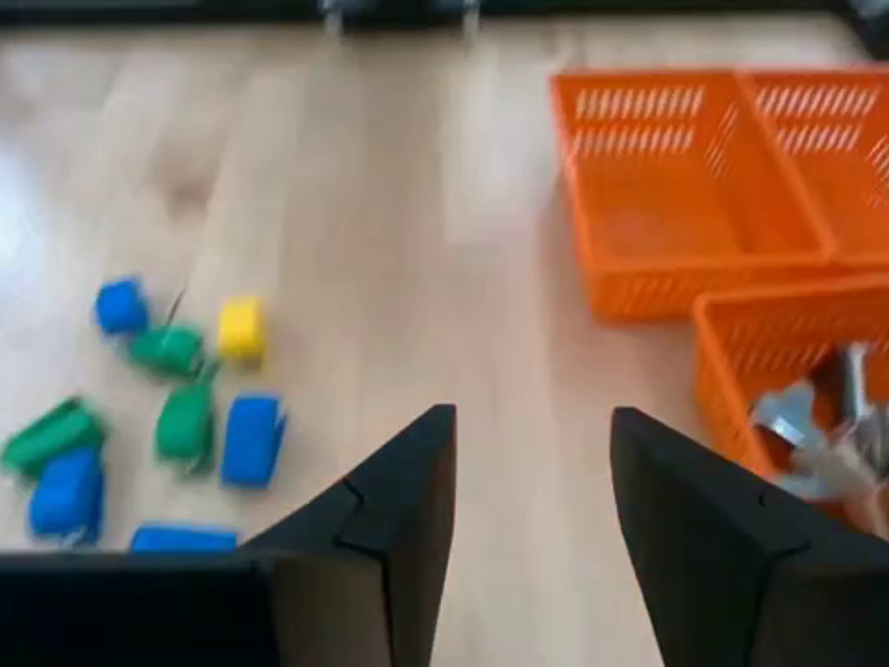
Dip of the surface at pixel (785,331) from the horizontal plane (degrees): 82
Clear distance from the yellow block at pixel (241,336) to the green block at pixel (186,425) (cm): 1.4
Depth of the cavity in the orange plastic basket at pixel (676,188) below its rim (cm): 5.6
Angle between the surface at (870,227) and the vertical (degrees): 88
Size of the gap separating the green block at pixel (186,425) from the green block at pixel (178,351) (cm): 1.0
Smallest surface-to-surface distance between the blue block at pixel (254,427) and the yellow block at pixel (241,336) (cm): 2.6
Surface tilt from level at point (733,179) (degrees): 84
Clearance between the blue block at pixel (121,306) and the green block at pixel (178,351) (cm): 0.9
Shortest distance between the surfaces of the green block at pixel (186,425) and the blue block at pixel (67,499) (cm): 2.4
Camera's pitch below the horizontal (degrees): 55
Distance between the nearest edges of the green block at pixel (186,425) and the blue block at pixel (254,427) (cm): 1.1
